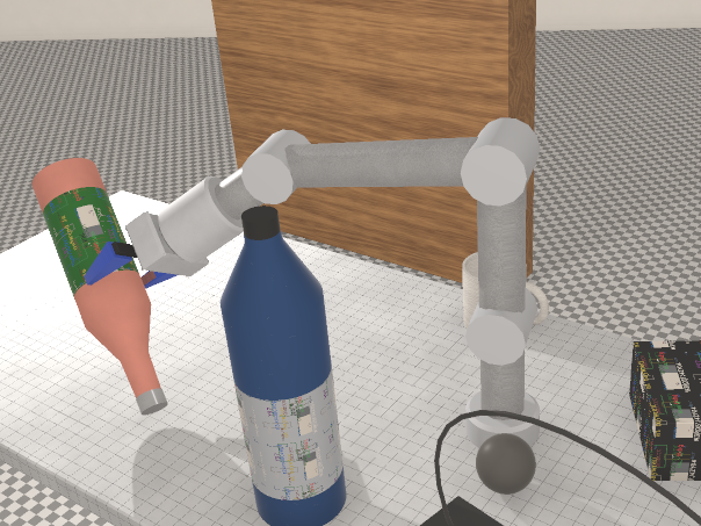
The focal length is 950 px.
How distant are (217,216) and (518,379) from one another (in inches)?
13.56

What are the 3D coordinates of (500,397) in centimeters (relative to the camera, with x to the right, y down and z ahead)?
(14.8, 13.2, 93.7)

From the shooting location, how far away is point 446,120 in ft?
7.271

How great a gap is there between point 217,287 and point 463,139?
54.6 cm

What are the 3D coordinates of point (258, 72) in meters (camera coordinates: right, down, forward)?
(-0.243, -0.500, 2.510)

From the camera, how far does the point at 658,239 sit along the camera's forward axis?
8.295 ft

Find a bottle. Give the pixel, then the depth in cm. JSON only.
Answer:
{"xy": [111, 295], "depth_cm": 103.2}

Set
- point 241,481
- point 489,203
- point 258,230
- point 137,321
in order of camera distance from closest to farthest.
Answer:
point 258,230 < point 489,203 < point 241,481 < point 137,321

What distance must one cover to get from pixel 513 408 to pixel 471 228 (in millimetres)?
1398

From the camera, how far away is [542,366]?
3.538 ft

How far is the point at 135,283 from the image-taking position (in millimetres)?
1053

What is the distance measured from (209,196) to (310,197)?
1629 mm

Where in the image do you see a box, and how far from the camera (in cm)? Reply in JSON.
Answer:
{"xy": [679, 411], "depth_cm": 88.5}

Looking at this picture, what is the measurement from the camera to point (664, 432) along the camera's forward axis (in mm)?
878

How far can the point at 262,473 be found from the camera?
2.842 ft

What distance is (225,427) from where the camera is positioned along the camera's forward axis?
1.032 meters

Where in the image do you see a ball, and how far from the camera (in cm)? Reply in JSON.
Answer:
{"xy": [505, 463], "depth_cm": 87.8}

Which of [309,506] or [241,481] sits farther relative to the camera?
[241,481]

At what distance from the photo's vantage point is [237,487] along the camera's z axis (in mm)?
950

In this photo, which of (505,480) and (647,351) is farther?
(647,351)
